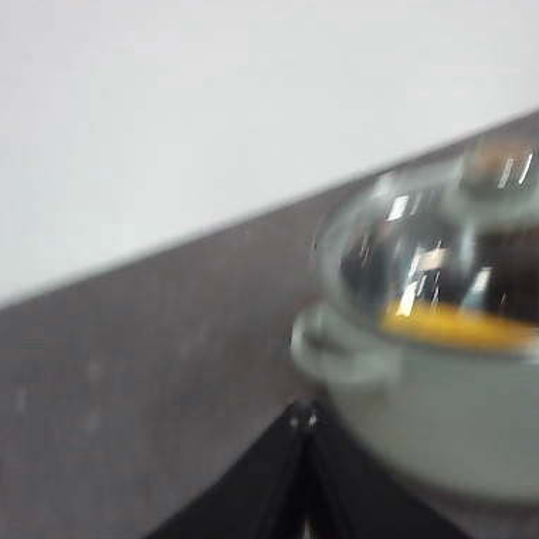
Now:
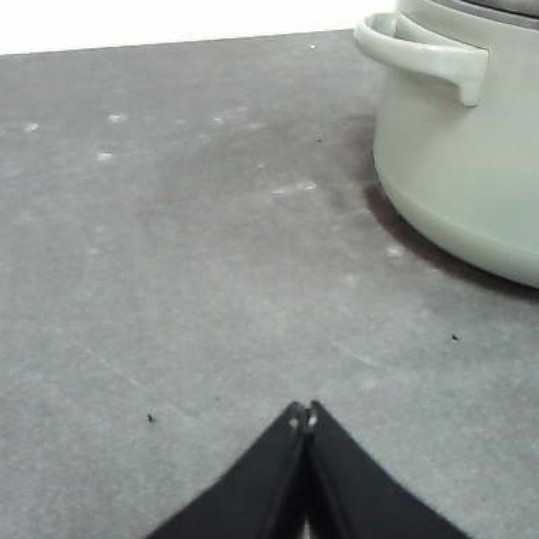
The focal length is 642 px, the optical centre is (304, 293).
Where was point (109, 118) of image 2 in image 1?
[90, 372]
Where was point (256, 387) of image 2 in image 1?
out of view
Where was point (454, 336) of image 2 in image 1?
out of view
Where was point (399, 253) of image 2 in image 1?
hidden
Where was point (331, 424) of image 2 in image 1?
on the gripper
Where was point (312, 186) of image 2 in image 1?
hidden
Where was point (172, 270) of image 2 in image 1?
out of view
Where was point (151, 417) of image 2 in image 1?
out of view
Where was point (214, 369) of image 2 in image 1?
out of view
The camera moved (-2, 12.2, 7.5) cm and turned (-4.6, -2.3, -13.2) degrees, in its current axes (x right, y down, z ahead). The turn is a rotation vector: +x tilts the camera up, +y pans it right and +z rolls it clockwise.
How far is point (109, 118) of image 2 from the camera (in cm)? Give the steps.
In image 1: (90, 372)
Lens distortion: small
Without the rotation = (90, 372) rotated by (4.6, 2.3, 13.2) degrees = (113, 273)
Disparity in y = 273 - 118 = 155 px
Pixels from centre = 273 - 293 = -20 px
Depth = (focal length * move down - pixels from centre * move ahead) / disparity = (642 * 12.2 - (-20) * 7.5) / 155 = (7832.4 - (-150)) / 155 = 7982.4 / 155 = 51.5 cm
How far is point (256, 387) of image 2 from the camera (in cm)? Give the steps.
In image 1: out of view, so can't triangulate
Depth by eye ≈ 28.0 cm
